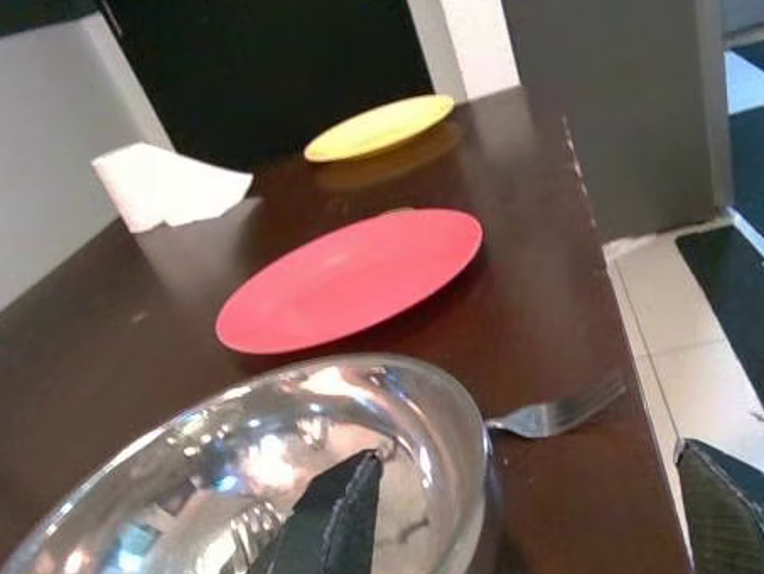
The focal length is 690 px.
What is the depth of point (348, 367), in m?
0.263
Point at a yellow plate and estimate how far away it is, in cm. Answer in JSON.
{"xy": [383, 127], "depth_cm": 94.2}
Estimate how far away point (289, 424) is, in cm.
26.6
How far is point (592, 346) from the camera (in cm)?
36.0
